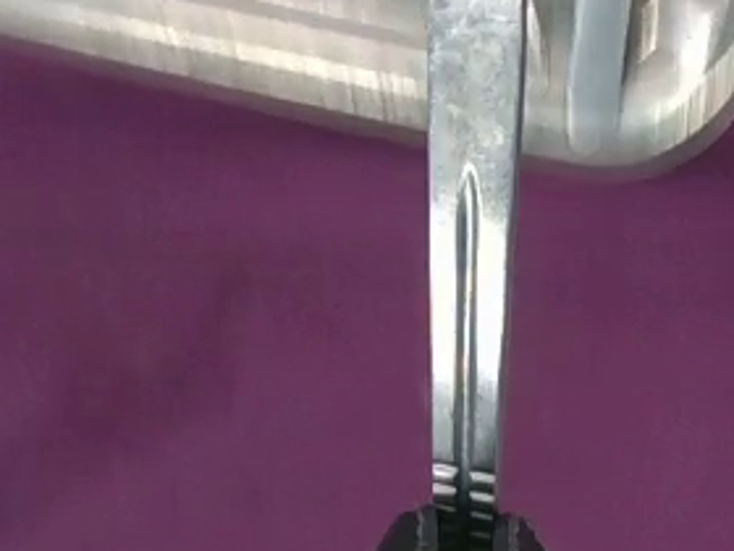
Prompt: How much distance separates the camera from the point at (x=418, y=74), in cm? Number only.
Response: 24.3

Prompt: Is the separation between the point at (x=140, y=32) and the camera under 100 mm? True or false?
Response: False

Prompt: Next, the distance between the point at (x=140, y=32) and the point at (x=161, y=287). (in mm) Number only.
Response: 64

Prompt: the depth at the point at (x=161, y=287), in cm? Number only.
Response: 28.4

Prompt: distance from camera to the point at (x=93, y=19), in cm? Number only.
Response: 26.8

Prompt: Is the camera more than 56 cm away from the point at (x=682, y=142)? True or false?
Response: False

